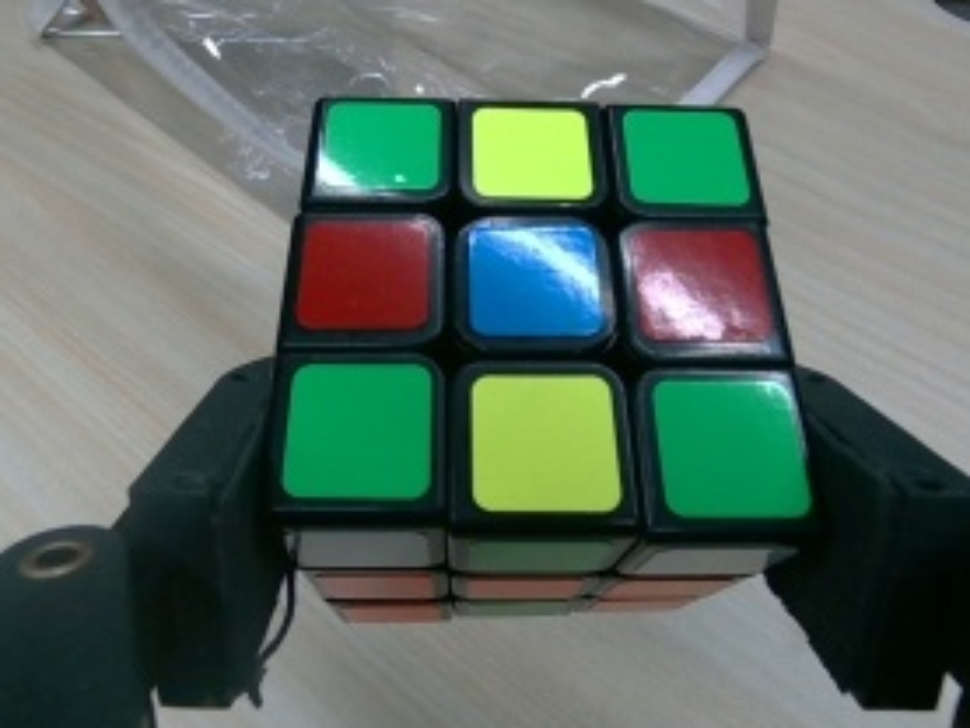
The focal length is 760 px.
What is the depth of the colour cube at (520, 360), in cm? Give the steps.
Actual size ~ 5.4 cm
Edge pixels: (278, 360), (789, 360)
Apparent size = 789 - 278 = 511 px
Distance = focal length * actual size / apparent size = 760 * 5.4 / 511 = 8.0 cm
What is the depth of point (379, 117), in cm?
9.5
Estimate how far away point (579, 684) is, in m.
0.188
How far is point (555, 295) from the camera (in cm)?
8.4
